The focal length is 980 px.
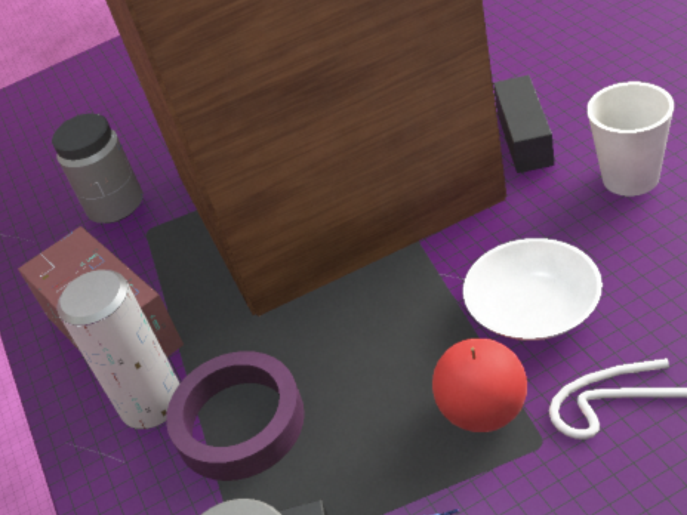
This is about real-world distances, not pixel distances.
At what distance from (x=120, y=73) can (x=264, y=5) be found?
0.550 meters

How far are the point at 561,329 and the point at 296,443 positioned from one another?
21.2cm

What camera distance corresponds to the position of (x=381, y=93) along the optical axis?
2.435 feet

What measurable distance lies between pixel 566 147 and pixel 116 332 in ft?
1.471

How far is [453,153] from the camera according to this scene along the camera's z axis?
809 mm

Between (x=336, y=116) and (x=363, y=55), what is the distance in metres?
0.051

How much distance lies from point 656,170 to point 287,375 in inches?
13.86

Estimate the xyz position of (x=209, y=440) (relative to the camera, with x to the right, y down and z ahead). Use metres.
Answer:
(-0.103, 0.140, 0.747)

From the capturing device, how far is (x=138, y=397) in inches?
28.93

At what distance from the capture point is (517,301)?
0.777m

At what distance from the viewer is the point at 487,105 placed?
79.3cm

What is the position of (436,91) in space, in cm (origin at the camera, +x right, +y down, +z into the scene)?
(7.2, -13.0, 76.2)

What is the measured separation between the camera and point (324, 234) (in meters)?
0.804

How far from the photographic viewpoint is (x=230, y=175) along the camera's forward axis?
0.730 m

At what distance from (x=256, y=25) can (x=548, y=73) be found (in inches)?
16.35

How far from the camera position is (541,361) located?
0.736m

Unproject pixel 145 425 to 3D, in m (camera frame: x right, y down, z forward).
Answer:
(-0.154, 0.131, 0.759)

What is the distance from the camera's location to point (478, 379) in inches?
26.16
